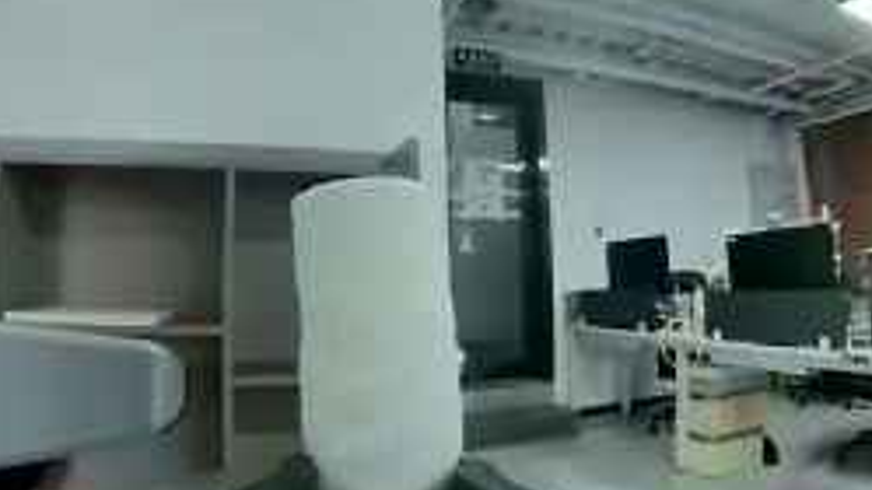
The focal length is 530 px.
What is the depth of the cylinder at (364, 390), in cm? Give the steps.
Actual size ≈ 3.2 cm
Edge pixels: (303, 393), (460, 386)
Apparent size = √((460 − 303)² + (393 − 386)²) = 157 px
Depth = focal length × actual size / apparent size = 530 × 3.2 / 157 = 10.8 cm
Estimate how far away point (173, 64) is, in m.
0.80
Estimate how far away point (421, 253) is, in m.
0.11
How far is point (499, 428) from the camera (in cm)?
345.3
